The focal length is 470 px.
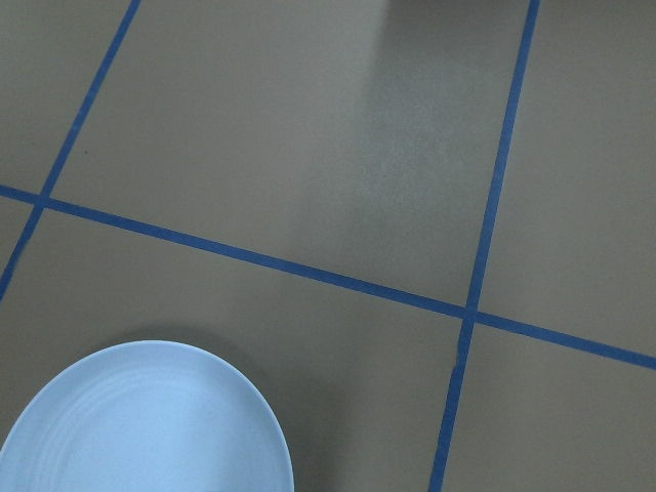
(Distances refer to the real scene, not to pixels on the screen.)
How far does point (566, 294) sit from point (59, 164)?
1.569 feet

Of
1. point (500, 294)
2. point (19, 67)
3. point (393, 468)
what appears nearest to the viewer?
point (393, 468)

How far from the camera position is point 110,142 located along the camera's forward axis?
456mm

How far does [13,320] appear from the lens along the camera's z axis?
16.28 inches

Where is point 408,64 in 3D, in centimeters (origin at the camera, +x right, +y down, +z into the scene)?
(7.9, -18.0, 47.1)

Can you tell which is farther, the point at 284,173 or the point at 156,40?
the point at 156,40

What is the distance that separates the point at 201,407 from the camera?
0.389 meters

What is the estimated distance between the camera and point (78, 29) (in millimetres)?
491

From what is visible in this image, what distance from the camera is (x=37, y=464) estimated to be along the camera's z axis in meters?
0.367

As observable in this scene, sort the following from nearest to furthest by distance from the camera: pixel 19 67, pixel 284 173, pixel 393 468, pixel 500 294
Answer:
1. pixel 393 468
2. pixel 500 294
3. pixel 284 173
4. pixel 19 67

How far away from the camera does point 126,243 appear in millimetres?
429

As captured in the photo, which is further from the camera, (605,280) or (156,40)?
(156,40)

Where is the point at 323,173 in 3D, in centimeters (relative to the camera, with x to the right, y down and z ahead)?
(-0.6, -6.6, 44.3)

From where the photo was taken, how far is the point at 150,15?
1.619ft

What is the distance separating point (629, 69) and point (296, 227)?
36.3cm

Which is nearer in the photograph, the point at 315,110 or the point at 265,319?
the point at 265,319

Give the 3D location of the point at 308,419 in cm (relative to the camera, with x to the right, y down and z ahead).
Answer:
(-1.7, 14.4, 38.8)

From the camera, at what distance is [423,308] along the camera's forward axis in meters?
0.409

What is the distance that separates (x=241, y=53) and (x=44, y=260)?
0.892 ft

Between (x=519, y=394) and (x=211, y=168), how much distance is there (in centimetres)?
33.5

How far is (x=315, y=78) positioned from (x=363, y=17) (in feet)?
0.282

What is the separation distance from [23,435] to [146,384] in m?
0.094

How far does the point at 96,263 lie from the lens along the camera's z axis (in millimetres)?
425
